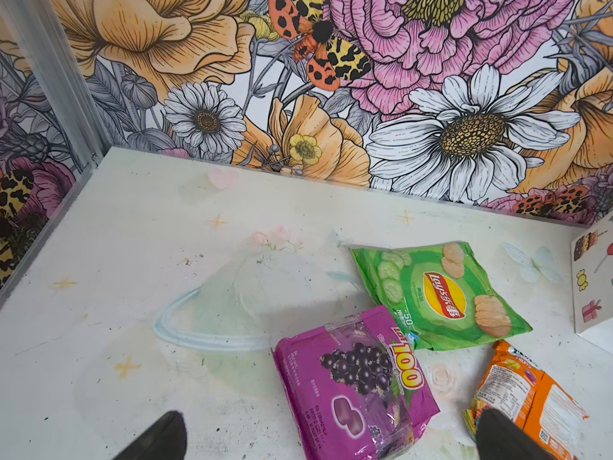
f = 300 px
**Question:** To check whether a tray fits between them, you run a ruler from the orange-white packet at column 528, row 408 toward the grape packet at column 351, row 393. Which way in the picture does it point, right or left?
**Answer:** left

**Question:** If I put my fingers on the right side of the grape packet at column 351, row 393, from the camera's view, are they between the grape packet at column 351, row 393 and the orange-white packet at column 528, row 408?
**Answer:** yes

